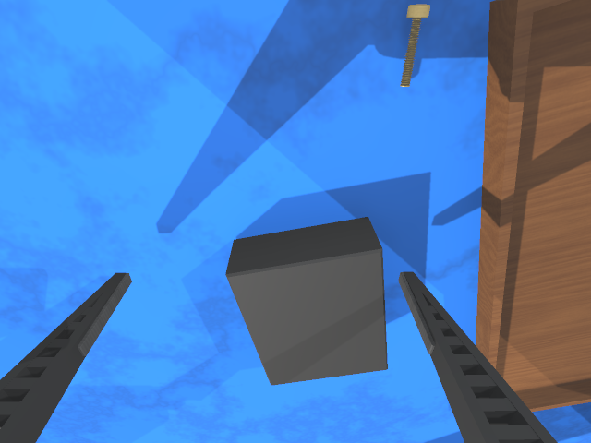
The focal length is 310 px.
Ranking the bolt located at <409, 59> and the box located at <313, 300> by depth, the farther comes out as the box.
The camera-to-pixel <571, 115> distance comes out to ten centimetres.
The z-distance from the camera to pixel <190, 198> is twelve centimetres.
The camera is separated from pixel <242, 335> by sixteen centimetres.
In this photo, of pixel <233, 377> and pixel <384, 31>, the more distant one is pixel <233, 377>.
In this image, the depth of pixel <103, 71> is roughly nine centimetres.
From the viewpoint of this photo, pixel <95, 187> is eleven centimetres away.
